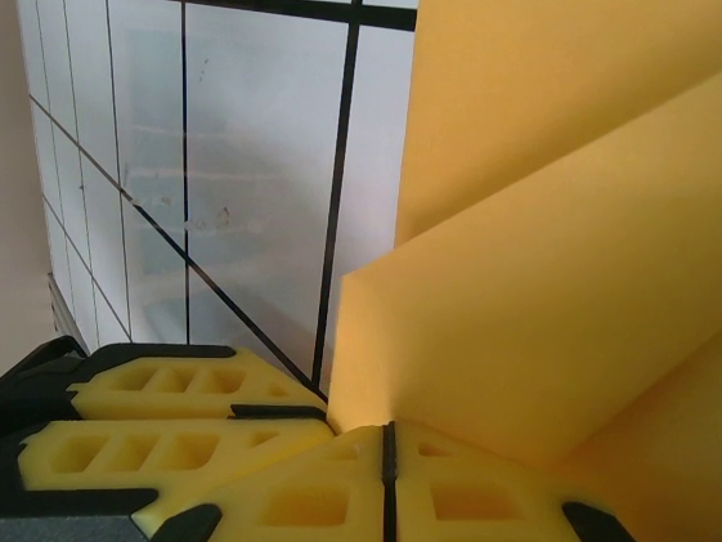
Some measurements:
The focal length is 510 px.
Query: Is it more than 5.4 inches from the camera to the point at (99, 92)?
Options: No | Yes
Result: Yes
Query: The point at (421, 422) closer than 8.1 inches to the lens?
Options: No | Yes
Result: Yes
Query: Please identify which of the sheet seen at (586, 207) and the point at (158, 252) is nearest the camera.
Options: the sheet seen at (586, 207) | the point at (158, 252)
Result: the sheet seen at (586, 207)
